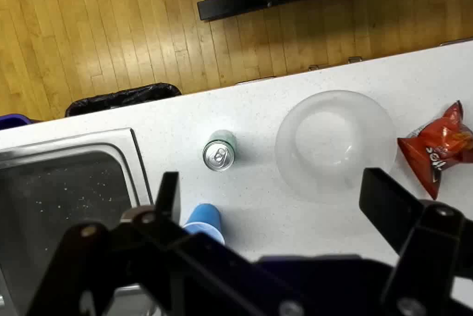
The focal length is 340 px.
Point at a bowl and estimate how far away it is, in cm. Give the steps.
Location: (333, 142)
Opposite edges: (329, 91), (341, 191)
Span in pixels = sqrt((341 - 329)^2 + (191 - 91)^2) = 101 px
Actual span ≈ 18.9 cm
Depth = focal length * actual span / span in pixels = 340 * 18.9 / 101 = 63.6 cm
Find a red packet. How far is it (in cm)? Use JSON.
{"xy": [447, 145], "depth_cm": 58.7}
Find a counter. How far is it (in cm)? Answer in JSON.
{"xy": [255, 186], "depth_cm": 69.3}
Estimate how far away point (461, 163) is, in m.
0.637
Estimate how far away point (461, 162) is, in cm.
62.2
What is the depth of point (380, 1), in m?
1.386
